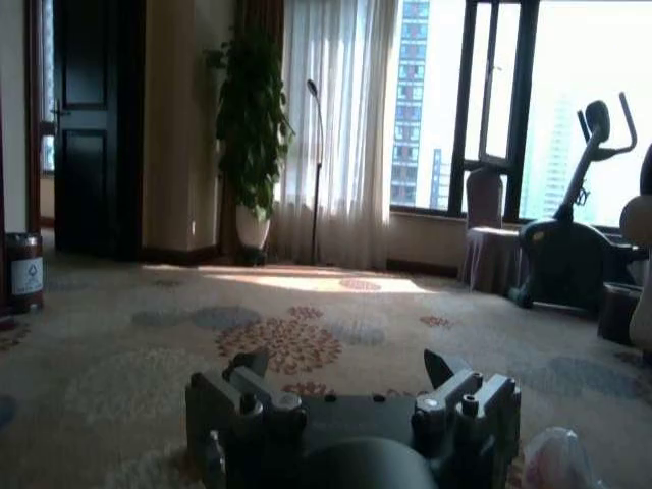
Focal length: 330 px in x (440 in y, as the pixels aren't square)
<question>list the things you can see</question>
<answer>gripper, plant, floor lamp, curtain, door, covered chair, exercise bike, bin, plastic bag</answer>
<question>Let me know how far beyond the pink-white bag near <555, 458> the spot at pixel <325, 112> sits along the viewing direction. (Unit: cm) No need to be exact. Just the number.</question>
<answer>287</answer>
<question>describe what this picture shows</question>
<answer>A low view across a carpeted room with an open gripper in front and a potted plant, floor lamp, curtains, windows and exercise bike in the background.</answer>
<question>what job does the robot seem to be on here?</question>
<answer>It looks like the gripper is low over the carpet, possibly about to pick up something from the floor.</answer>
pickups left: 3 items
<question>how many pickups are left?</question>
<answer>There are 3 items left to pick up.</answer>
